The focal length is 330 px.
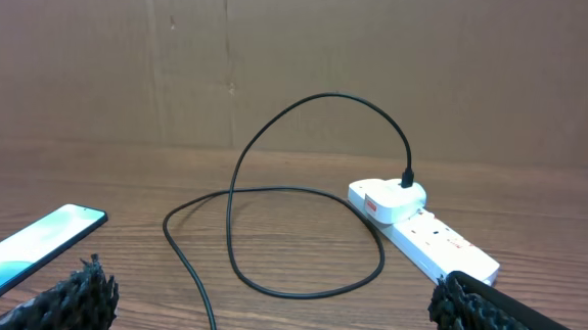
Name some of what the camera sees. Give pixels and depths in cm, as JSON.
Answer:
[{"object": "plain brown wall", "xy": [80, 65], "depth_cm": 61.3}]

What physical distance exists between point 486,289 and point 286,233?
340 mm

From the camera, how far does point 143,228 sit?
413 mm

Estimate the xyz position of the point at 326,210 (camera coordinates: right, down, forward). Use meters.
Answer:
(0.045, 0.063, 0.459)

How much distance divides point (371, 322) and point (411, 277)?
0.08m

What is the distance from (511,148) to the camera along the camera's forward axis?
1.984 ft

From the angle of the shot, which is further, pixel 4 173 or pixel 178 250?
pixel 4 173

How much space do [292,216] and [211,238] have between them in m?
0.11

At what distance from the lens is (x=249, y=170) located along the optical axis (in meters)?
0.56

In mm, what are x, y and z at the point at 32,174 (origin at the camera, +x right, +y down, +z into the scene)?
(-440, 15, 537)

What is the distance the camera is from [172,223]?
1.397 ft

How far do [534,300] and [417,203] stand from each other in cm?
14.0

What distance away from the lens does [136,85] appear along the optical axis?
620mm

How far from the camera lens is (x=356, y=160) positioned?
0.61 meters

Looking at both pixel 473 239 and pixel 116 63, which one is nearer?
pixel 473 239

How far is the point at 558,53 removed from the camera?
53.6 cm

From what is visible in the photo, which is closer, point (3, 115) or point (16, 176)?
point (16, 176)

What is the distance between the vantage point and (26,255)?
1.145 ft
